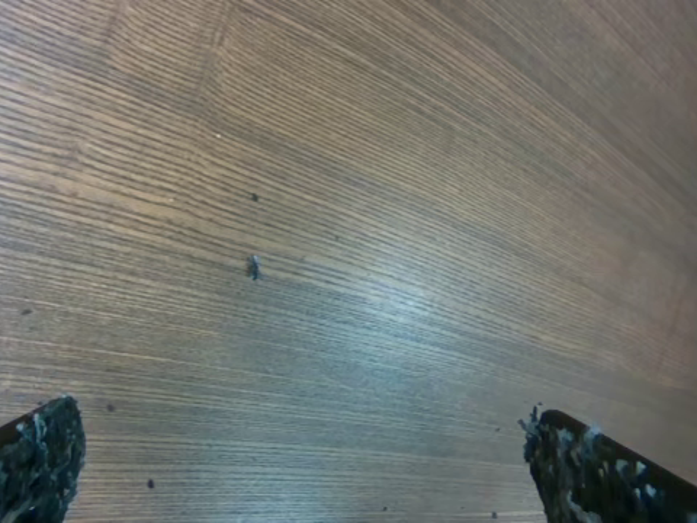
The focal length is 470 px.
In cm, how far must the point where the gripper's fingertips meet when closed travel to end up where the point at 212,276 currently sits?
11.8

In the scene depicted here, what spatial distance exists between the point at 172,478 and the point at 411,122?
204 mm

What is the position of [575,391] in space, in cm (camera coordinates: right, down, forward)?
(16.9, 9.7, 36.3)

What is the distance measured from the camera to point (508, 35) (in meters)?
0.27

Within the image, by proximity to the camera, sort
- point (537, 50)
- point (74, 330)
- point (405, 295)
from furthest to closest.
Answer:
point (537, 50)
point (405, 295)
point (74, 330)

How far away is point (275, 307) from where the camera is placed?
21.7 cm

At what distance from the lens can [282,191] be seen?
0.691ft

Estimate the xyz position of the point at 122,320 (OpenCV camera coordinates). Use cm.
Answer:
(-9.0, 2.3, 18.0)

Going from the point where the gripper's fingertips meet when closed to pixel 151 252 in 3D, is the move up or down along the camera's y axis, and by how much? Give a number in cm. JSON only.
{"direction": "up", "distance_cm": 3.8}

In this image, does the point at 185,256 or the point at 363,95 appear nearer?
the point at 185,256

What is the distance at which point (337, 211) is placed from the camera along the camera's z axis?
0.23 metres

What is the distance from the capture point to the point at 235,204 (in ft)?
0.66

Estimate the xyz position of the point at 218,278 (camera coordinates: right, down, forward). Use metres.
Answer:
(-0.056, 0.007, 0.200)

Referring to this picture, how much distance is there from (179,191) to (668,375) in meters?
0.46

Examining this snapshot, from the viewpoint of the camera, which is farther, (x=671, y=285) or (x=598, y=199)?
(x=671, y=285)

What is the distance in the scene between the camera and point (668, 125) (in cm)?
38.0

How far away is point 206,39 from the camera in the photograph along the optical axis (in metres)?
0.18

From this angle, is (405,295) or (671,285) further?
(671,285)

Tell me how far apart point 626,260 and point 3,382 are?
15.87 inches

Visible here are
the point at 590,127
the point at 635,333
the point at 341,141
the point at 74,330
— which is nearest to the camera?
the point at 74,330

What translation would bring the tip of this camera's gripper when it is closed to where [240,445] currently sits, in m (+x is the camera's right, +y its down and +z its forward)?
(-0.043, 0.052, 0.121)

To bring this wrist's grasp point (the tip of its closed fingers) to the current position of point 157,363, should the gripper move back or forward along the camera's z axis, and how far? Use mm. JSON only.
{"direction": "forward", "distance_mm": 96}

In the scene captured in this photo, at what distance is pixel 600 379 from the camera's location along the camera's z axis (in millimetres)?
380

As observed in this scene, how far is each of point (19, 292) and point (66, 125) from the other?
0.06m

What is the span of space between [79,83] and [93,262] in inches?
2.56

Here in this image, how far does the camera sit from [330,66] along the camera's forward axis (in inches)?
8.48

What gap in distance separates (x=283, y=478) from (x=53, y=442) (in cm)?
17.1
